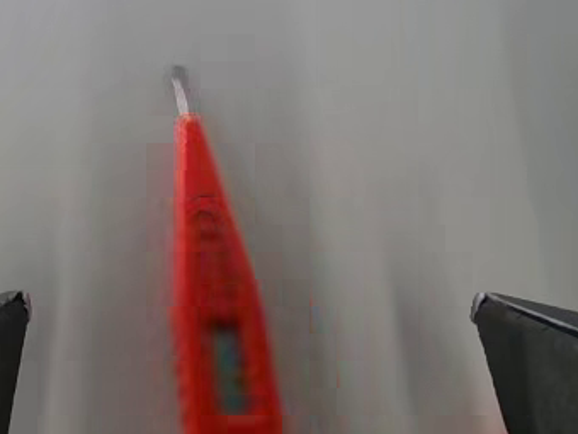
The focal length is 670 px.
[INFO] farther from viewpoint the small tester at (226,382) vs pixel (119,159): Pixel (119,159)
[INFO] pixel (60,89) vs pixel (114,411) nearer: Pixel (114,411)
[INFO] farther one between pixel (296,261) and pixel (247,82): Pixel (247,82)
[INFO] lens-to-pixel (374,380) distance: 129 millimetres
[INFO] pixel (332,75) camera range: 166 millimetres
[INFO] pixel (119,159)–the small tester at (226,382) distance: 56 millimetres
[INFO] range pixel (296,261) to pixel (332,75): 52 millimetres
